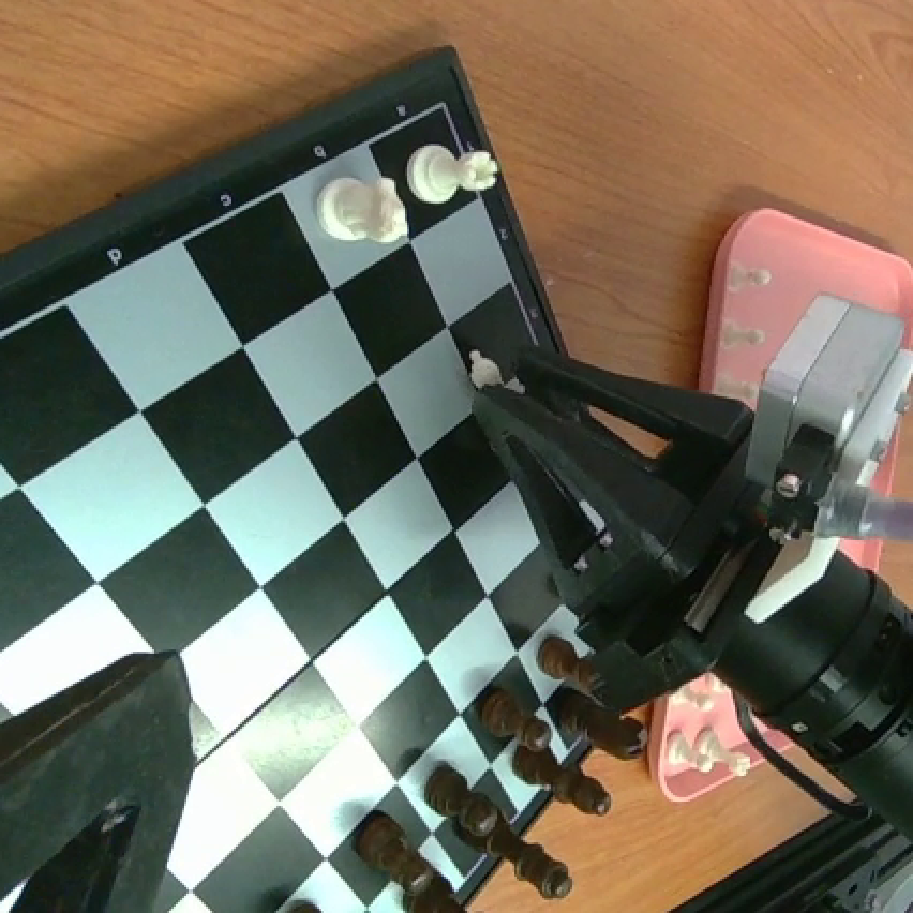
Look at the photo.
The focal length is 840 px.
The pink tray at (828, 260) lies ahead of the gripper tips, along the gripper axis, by 40.0cm.
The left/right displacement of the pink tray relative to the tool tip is 14.5cm right.
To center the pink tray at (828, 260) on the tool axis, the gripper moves 14.5cm right and 5.6cm down.
